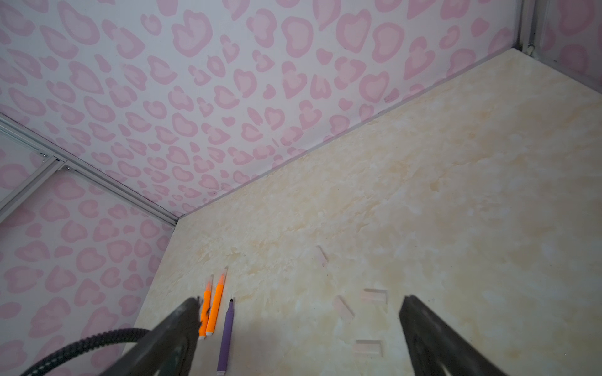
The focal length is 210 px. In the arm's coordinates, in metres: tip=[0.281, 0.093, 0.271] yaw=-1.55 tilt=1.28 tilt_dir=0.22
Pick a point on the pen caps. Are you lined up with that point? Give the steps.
Pen caps: at (375, 295)
Where the gripper would land if it went straight down: (416, 365)
Gap right in the picture ≈ -0.029 m
Gap up in the picture ≈ 0.081 m
Picture right, in the arm's axes = (cos(yaw), sin(yaw)) = (cos(-1.55), sin(-1.55)) = (0.021, -1.000)
Picture up, in the arm's axes = (-sin(yaw), cos(yaw)) = (1.000, 0.021)
Move = gap right × picture right + gap up × picture up = -0.029 × (0.021, -1.000) + 0.081 × (1.000, 0.021) = (0.080, 0.031) m
Goal = tip + move = (0.281, 0.093) + (0.080, 0.031) = (0.361, 0.124) m
Distance to move = √(0.080² + 0.031²) = 0.086 m
Lined up (within 0.02 m)? 0.086 ≥ 0.02, so no
